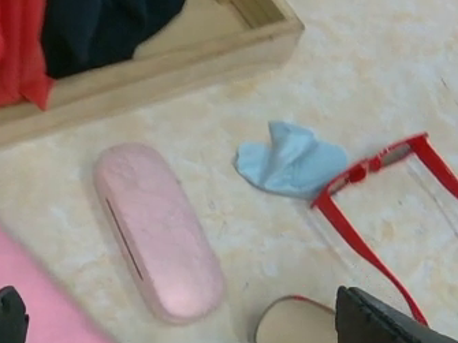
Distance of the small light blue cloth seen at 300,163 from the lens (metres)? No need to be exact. 0.51 metres.
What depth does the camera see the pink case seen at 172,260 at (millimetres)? 407 millimetres.
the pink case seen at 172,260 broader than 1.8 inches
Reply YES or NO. YES.
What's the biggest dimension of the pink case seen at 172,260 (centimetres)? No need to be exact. 15 centimetres.
